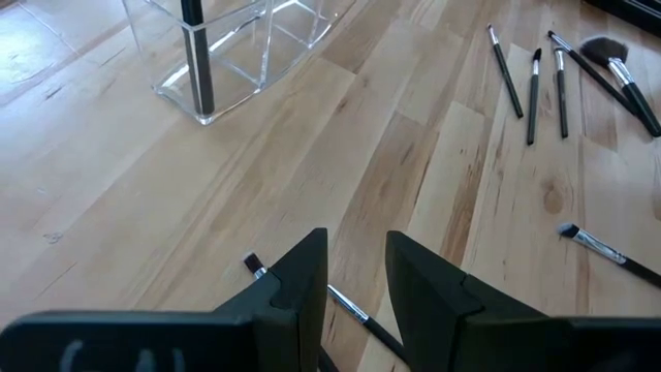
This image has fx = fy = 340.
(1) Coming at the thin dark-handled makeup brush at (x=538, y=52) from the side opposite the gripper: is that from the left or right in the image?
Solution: right
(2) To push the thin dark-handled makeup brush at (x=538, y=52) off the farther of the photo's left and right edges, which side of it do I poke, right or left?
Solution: right
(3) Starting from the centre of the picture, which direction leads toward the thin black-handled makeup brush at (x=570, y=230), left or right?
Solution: right
